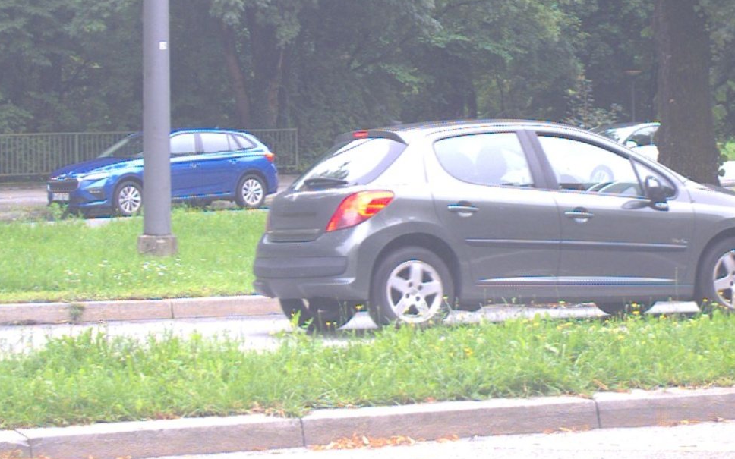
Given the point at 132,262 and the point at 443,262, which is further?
the point at 132,262

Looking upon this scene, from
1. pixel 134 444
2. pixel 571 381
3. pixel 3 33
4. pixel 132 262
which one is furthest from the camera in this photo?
pixel 3 33

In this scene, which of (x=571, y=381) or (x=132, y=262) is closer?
(x=571, y=381)

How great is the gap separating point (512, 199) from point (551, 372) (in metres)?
5.94

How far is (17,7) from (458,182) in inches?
1403

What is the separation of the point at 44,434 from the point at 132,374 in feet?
2.87

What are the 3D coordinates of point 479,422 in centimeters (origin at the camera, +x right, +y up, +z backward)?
(49, -83, -1134)

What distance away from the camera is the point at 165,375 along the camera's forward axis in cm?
1182

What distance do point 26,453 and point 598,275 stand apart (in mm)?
7897

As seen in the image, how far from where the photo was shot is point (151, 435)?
10768mm

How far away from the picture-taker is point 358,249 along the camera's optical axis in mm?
17327

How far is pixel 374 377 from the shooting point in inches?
460

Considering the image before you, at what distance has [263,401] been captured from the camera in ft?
37.0

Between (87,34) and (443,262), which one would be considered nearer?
(443,262)

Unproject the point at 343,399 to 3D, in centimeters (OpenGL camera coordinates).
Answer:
(-10, -75, -1155)

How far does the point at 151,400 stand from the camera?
11.1 metres

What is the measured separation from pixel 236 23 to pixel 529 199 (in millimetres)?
39793

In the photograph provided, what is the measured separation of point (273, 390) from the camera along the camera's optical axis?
37.5 ft

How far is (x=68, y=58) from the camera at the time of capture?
52.9 meters

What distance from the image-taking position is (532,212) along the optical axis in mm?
17625

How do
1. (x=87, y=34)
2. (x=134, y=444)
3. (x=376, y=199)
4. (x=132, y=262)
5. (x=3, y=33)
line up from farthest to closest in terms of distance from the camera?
1. (x=87, y=34)
2. (x=3, y=33)
3. (x=132, y=262)
4. (x=376, y=199)
5. (x=134, y=444)

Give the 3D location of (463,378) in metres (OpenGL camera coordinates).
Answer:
(0.43, -0.67, -11.75)

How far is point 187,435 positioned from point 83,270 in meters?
10.5
